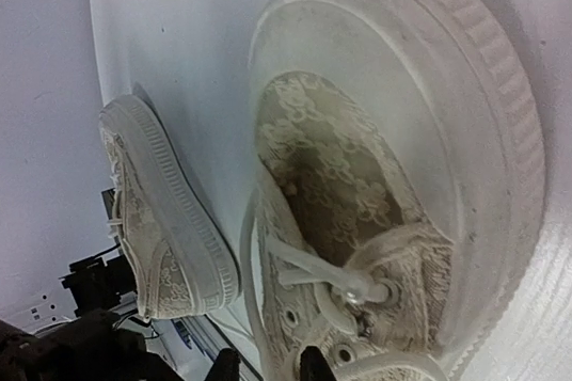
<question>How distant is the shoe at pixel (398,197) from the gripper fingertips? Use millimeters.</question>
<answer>55 millimeters.</answer>
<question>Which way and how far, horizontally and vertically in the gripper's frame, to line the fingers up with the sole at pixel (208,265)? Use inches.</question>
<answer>2.1 inches to the left, then 4.3 inches down.</answer>
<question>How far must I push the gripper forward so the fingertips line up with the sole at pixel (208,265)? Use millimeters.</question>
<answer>167 millimeters.</answer>
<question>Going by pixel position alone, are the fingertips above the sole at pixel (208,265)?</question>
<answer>No.</answer>
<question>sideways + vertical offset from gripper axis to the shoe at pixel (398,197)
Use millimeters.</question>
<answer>28 millimeters to the right, then 45 millimeters up.</answer>
